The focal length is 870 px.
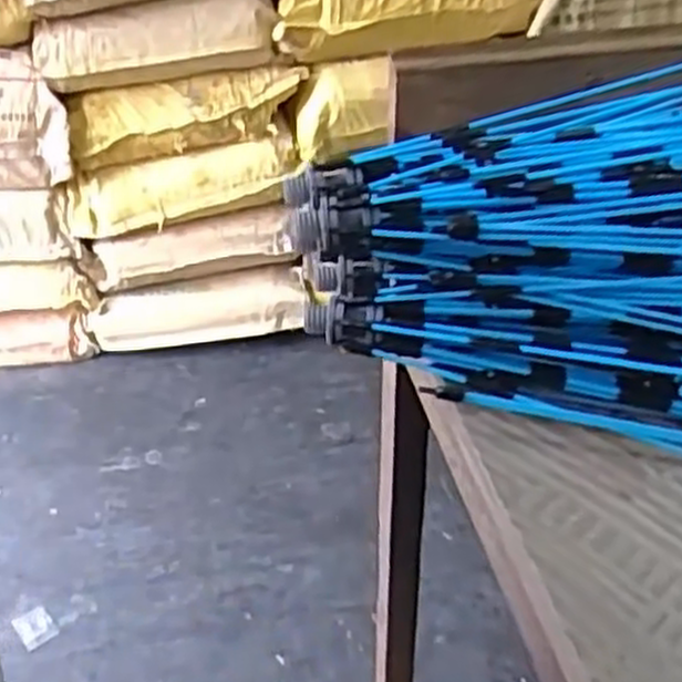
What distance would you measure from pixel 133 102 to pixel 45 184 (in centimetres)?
20.4

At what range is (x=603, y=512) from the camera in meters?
0.35

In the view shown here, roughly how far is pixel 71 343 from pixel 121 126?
41.2 cm

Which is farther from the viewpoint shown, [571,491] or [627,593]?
[571,491]

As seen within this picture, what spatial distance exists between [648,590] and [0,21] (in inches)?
49.54

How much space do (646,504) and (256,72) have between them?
1188 mm

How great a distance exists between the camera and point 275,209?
1.51 metres

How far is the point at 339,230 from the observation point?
1.235 ft

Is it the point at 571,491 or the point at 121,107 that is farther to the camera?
the point at 121,107

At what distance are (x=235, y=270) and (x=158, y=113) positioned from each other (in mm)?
318

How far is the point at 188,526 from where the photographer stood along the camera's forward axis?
1307mm

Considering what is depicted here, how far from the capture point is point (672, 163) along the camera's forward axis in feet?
1.26

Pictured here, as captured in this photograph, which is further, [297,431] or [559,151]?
[297,431]

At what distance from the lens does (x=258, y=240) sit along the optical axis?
5.004ft

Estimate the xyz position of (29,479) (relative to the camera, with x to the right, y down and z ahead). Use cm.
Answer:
(-50.6, 22.5, 137.2)

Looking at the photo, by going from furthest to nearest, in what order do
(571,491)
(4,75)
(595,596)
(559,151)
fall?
(4,75), (559,151), (571,491), (595,596)

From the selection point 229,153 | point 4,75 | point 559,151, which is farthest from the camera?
point 229,153

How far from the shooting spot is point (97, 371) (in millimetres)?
1551

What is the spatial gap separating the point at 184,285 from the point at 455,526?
630mm

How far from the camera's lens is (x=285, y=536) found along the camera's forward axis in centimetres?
129.2

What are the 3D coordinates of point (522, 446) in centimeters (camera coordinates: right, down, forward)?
(7.5, 4.4, 37.7)

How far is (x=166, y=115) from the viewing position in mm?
1388

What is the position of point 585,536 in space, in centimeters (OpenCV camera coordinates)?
(9.0, 7.2, 34.0)
